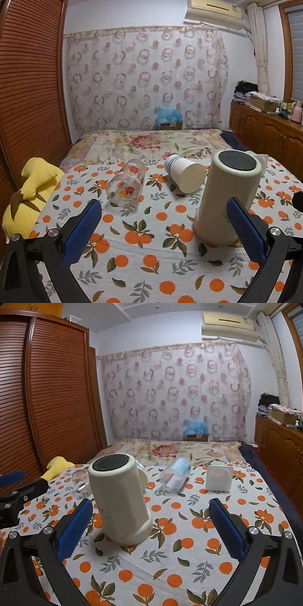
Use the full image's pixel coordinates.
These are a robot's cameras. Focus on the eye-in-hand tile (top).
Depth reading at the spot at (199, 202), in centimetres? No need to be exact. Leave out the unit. 29
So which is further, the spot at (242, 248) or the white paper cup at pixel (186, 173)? white paper cup at pixel (186, 173)
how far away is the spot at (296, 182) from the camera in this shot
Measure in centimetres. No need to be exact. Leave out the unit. 30
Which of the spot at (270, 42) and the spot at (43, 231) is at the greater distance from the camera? spot at (270, 42)
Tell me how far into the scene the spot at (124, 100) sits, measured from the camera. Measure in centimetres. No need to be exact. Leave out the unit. 205
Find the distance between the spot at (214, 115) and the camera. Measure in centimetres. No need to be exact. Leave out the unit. 213
